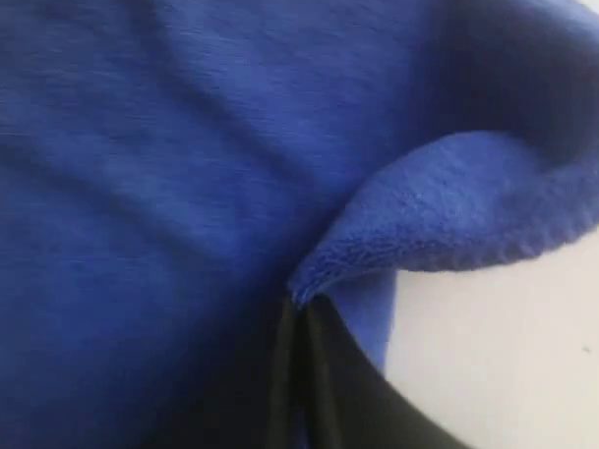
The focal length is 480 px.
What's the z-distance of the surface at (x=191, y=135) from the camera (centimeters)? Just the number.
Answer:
15.2
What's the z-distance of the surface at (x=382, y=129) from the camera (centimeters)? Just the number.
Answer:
15.7
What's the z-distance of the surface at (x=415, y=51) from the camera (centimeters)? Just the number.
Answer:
15.6
